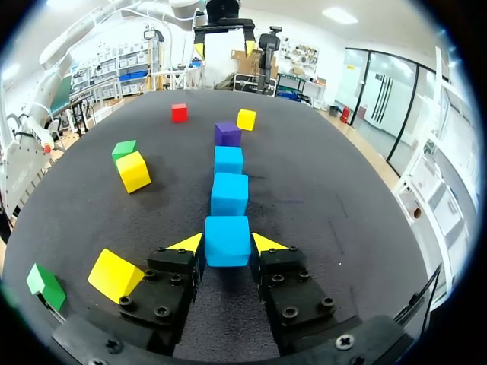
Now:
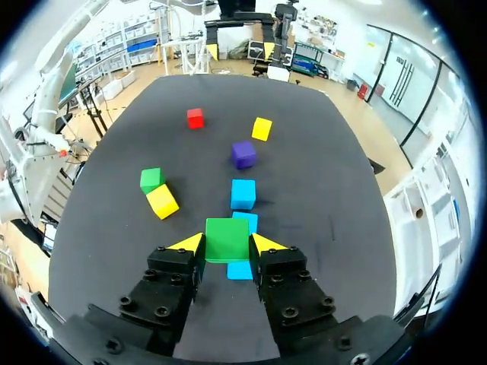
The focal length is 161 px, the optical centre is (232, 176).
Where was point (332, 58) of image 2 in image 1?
[314, 86]
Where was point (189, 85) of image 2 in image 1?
[176, 95]
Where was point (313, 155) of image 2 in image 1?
[303, 143]
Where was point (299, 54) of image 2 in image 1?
[282, 85]
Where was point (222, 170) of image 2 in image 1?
[204, 153]
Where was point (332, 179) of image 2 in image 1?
[328, 162]
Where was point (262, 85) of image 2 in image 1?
[246, 96]
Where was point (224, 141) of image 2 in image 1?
[208, 130]
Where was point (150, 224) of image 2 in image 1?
[113, 200]
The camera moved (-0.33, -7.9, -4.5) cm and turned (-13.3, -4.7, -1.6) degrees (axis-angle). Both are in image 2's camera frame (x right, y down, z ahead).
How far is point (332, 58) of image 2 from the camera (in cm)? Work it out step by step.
In image 1: (314, 86)
Lens distortion: too large to triangulate
Depth by eye ≈ 280.9 cm
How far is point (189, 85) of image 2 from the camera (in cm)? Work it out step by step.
In image 1: (176, 95)
Lens distortion: too large to triangulate
Depth by eye ≈ 44.1 cm
